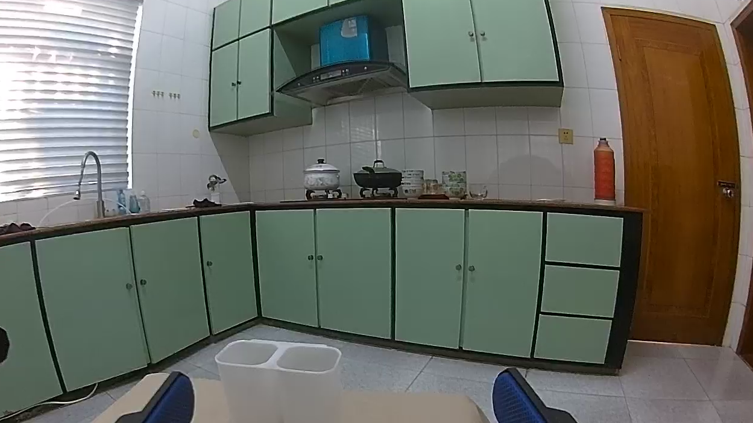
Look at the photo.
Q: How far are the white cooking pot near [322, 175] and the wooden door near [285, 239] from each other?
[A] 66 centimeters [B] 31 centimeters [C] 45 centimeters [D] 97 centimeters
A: C
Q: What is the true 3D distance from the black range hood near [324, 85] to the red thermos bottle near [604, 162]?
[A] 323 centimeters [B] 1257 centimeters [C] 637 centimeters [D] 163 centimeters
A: D
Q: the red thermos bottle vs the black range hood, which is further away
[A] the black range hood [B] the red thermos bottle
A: A
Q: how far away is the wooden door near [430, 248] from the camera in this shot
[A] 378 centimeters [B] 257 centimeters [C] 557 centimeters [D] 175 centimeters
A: D
